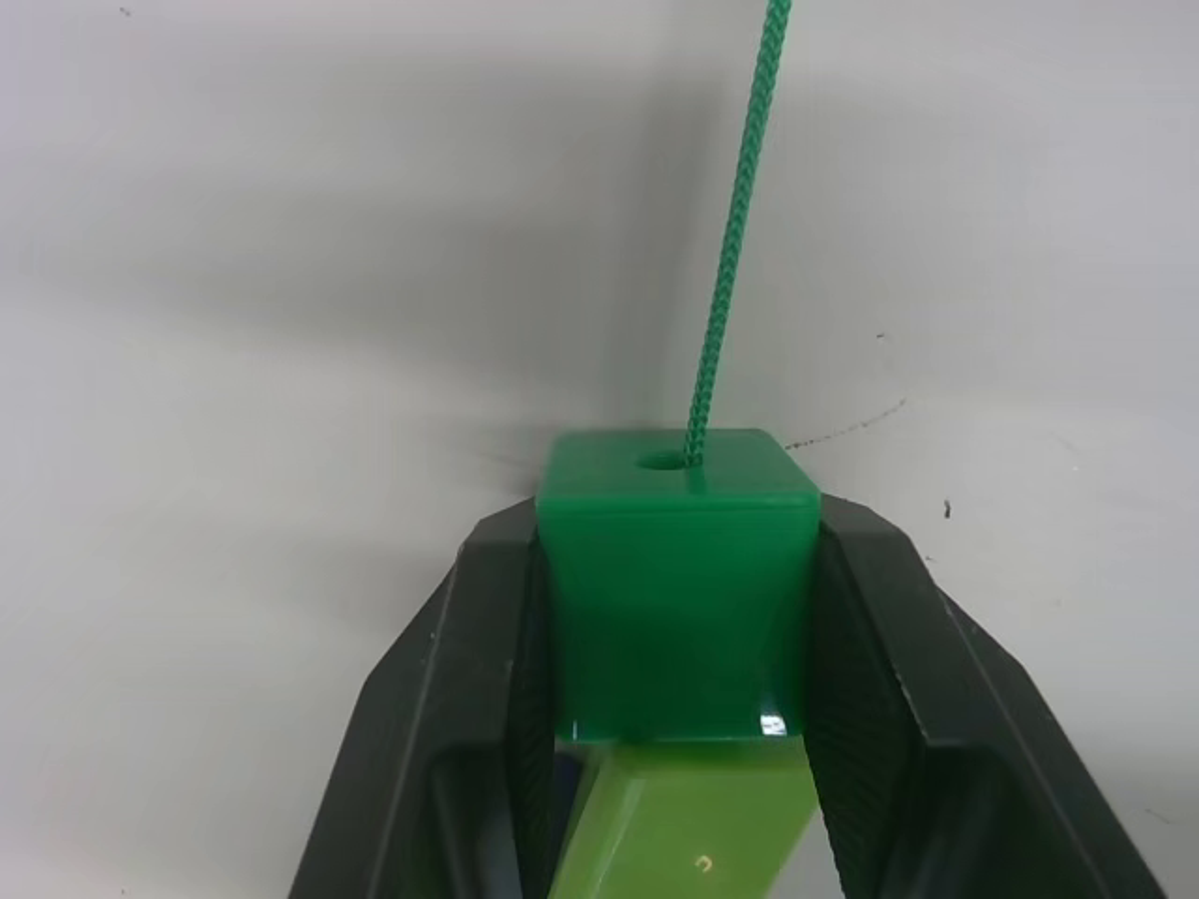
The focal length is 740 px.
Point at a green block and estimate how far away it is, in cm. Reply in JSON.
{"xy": [680, 566], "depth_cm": 7.5}
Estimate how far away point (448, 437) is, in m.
0.102
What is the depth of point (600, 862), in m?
0.093
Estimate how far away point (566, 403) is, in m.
0.099
